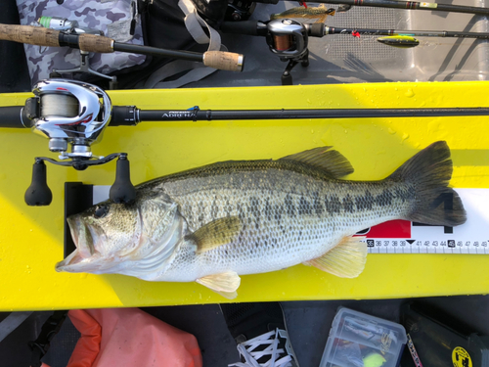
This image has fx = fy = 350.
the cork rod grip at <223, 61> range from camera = 43 cm
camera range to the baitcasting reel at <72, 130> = 37 cm
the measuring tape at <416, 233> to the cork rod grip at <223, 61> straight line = 35 cm
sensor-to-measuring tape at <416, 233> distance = 49 cm
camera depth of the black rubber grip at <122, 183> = 37 cm
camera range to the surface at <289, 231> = 42 cm
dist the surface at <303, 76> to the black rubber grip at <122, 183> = 40 cm
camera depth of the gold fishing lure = 53 cm
